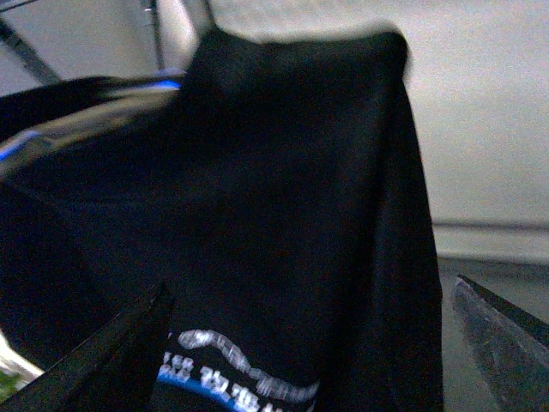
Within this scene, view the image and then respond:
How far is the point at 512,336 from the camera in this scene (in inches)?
3.04

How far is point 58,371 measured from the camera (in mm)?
66

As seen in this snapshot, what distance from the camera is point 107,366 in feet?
0.226

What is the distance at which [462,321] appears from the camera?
0.095 meters

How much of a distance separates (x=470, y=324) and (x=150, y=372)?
0.281 ft

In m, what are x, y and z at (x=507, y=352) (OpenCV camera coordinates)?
(0.054, 0.033, 0.079)

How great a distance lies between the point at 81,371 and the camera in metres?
0.066

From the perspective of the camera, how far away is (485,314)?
0.085m

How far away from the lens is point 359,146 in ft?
0.477

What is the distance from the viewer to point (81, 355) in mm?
70

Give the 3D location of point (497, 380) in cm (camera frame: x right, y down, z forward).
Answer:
(5.4, 4.2, 8.3)

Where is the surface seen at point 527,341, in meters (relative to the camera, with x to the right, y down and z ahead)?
(0.055, 0.028, 0.073)

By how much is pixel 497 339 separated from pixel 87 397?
0.091 meters

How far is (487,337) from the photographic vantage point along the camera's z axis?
8.5 cm
